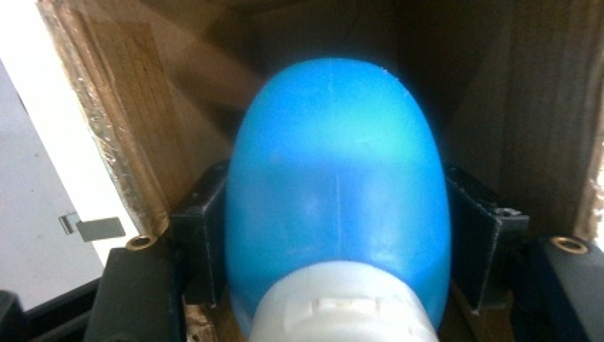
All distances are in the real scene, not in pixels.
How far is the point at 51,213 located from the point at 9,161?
0.210 metres

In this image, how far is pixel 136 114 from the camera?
0.067 m

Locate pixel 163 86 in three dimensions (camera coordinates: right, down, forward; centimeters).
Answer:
(-3.6, -2.2, 7.9)

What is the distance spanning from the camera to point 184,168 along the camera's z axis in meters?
0.074

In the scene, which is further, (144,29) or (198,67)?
(198,67)

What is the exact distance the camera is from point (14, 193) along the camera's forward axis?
106.3cm

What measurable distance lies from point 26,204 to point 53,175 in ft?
0.574

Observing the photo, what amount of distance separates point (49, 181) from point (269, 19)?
1190 millimetres

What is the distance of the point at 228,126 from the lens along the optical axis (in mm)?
122

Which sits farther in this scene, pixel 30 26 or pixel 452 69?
pixel 30 26

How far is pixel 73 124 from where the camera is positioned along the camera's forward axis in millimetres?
254

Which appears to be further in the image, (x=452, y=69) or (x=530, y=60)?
(x=452, y=69)

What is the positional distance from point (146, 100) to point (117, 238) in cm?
27.9

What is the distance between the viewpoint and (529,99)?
7.7 centimetres

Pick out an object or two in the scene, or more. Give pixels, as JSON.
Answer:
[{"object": "blue bottle", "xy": [338, 193]}]

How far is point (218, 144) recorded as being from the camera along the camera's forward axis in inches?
4.12

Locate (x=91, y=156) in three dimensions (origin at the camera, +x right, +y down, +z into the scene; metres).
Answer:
(-0.180, -0.013, 0.263)

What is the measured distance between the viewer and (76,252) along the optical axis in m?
1.136
